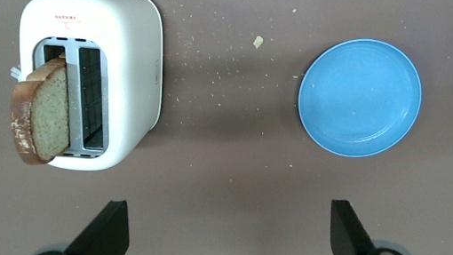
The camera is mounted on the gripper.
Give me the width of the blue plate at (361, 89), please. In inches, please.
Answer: 7.8 inches
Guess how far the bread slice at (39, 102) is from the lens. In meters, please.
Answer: 0.359 meters
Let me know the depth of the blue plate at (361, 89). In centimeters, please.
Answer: 56.5 centimeters
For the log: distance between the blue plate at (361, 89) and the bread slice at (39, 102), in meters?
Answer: 0.452 meters
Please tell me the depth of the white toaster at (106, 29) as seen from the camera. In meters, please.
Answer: 0.393 meters
